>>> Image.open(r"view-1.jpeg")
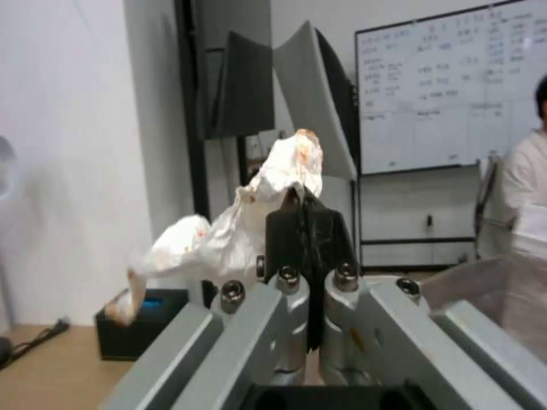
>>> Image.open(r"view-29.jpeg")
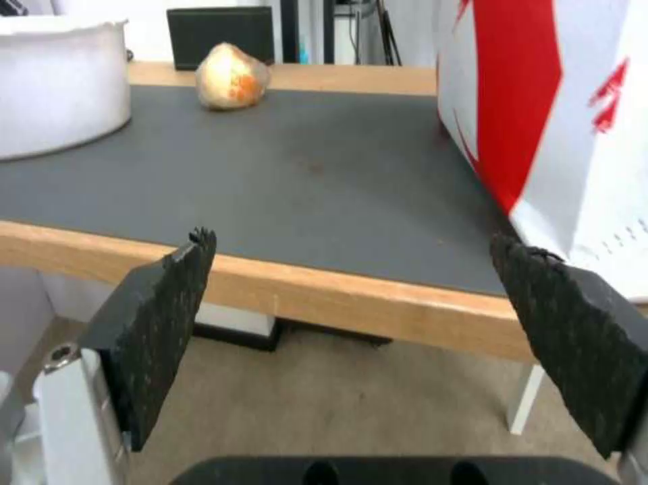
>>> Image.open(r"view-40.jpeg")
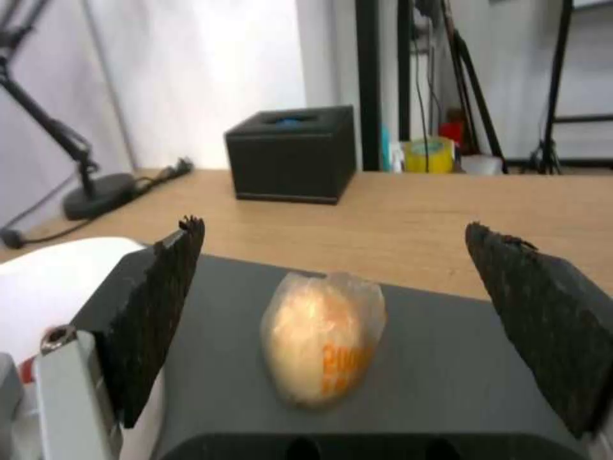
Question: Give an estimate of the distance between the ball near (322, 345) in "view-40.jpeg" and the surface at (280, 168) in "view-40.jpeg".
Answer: Close to 0.33m.

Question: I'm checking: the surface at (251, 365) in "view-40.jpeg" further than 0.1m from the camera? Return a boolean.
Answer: True

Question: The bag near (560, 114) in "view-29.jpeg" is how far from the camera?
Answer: Looks like 0.16m.

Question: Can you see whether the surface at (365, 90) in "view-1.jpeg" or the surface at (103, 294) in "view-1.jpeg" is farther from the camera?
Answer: That's the surface at (365, 90) in "view-1.jpeg".

